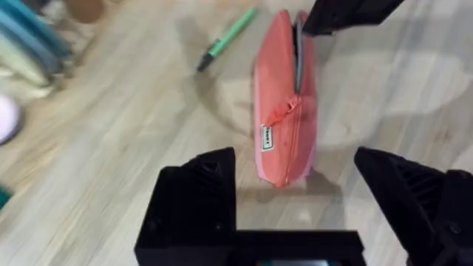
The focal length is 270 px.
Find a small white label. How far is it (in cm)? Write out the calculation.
Position in the image: (267, 130)
Edge pixels: (267, 127), (267, 150)
Size in the image = 150 - 127 = 23 px
True size: about 2.9 cm
Distance from the camera = focal length * true size / size in the image = 270 * 2.9 / 23 = 34.0 cm
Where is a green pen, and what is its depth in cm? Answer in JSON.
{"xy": [220, 43], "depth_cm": 42.1}
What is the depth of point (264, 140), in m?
0.347
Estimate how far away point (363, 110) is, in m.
0.399
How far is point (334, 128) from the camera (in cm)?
39.2
